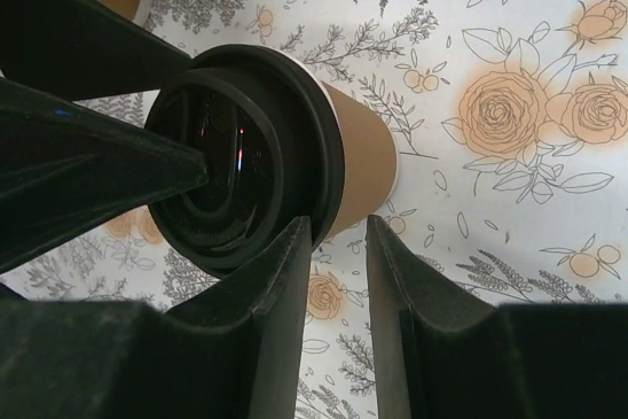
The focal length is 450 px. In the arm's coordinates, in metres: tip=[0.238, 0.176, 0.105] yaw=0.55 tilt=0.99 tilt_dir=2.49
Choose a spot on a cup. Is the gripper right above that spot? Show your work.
Cup: at (291, 147)
Where the gripper would land: (337, 227)
Error right in the image ~ -0.009 m
Error up in the image ~ 0.025 m
Image right, in the arm's axes = (cos(yaw), sin(yaw)) = (cos(0.55), sin(0.55)) = (0.853, 0.523)
Image up, in the arm's axes = (-sin(yaw), cos(yaw)) = (-0.523, 0.853)
Move = error right * image right + error up * image up = -0.009 * (0.853, 0.523) + 0.025 * (-0.523, 0.853) = (-0.021, 0.017) m
Goal = tip + move = (0.238, 0.176) + (-0.021, 0.017) = (0.217, 0.193) m
Distance to move = sqrt((-0.021)**2 + 0.017**2) = 0.027 m
Lined up (within 0.02 m)? 0.027 >= 0.02, so no
